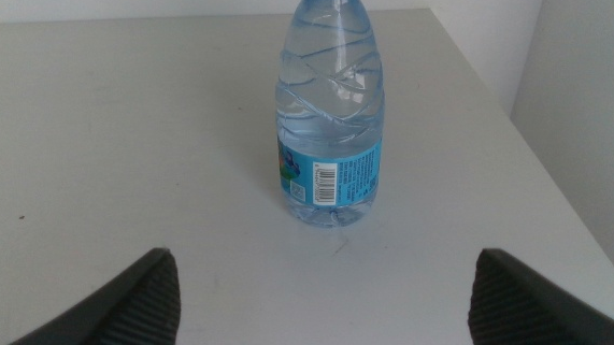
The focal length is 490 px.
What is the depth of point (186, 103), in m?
0.447
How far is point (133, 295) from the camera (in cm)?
9.1
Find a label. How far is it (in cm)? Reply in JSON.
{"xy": [325, 182], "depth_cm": 28.7}
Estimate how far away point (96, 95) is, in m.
0.458
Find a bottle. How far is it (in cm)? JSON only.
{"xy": [329, 87], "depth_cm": 25.8}
